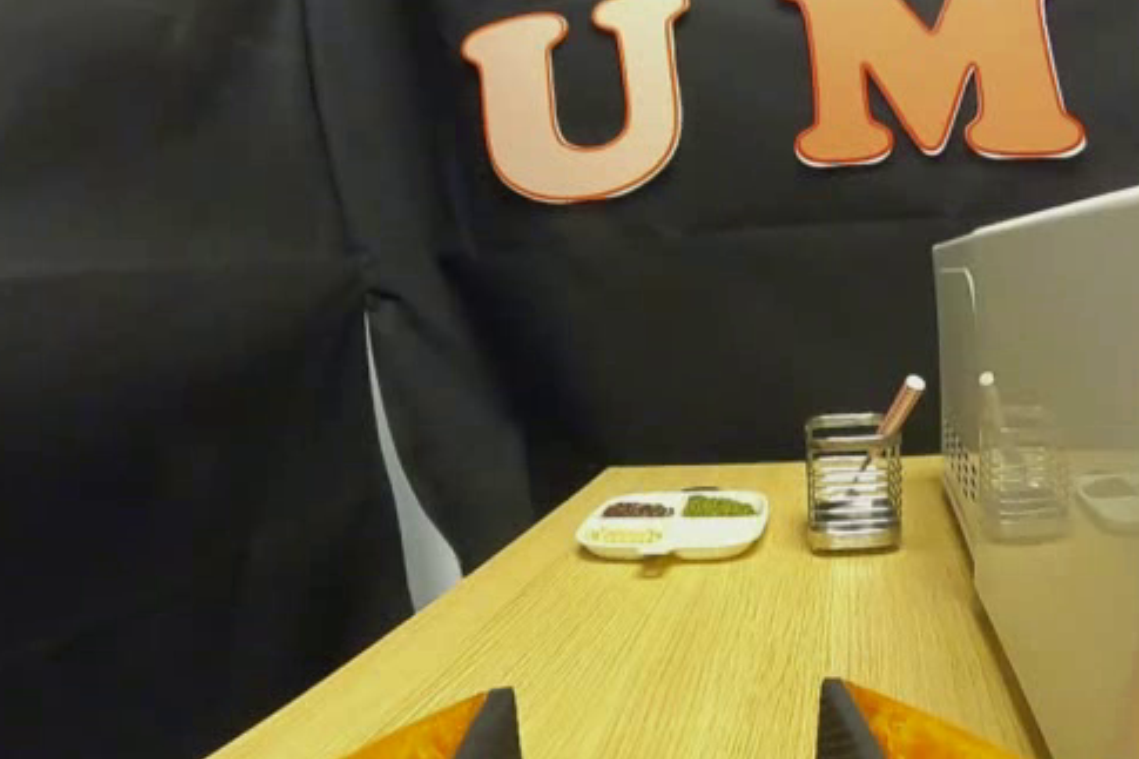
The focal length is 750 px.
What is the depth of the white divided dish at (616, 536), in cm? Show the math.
Physical span ≈ 16.3 cm
Opposite edges: (581, 524), (764, 524)
Span in pixels = 764 − 581 = 183 px
Depth = focal length × physical span ÷ span in pixels = 750 × 16.3 ÷ 183 = 66.8 cm
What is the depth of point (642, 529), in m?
0.641
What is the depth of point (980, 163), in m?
0.817
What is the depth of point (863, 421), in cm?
60.8
